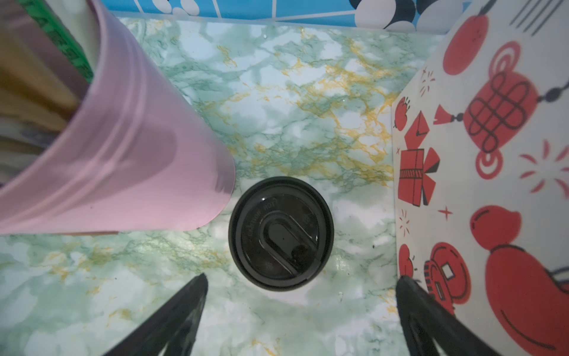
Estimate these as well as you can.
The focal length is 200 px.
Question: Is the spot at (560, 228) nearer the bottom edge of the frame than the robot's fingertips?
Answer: no

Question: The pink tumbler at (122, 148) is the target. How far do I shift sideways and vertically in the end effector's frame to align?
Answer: left by 0.073 metres, up by 0.060 metres

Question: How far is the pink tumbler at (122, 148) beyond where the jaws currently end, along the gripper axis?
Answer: ~0.015 metres

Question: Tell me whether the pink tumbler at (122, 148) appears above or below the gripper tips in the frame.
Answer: above

